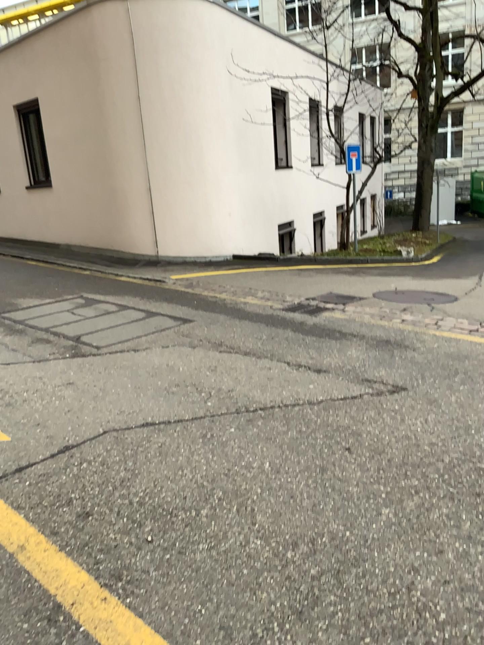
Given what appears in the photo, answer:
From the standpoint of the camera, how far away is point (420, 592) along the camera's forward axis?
6.37 ft

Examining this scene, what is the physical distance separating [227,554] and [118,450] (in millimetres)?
1080

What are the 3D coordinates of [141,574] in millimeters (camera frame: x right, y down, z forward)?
(-386, 1003, 2084)

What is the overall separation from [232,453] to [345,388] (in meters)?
1.17

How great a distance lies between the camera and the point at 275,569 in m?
2.08

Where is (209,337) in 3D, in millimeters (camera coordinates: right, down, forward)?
(-290, 203, 4926)

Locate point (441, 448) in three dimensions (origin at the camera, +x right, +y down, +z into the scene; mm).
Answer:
(1090, 725, 2930)

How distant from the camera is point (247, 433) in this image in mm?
3176

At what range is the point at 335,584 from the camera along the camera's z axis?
199 cm

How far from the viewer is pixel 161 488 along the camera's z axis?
104 inches

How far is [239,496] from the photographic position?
2.56m

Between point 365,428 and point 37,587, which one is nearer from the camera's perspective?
point 37,587

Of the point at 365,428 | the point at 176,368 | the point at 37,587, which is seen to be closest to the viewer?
the point at 37,587

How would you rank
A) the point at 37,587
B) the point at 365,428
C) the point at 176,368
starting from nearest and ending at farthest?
the point at 37,587 < the point at 365,428 < the point at 176,368

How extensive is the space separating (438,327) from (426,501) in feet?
9.19

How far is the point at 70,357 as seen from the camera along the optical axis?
180 inches

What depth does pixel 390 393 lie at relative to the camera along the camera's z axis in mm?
3676

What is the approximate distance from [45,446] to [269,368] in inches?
69.3

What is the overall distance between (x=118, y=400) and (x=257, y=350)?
4.43 ft

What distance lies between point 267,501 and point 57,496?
1017 mm

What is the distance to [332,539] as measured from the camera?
7.34 ft
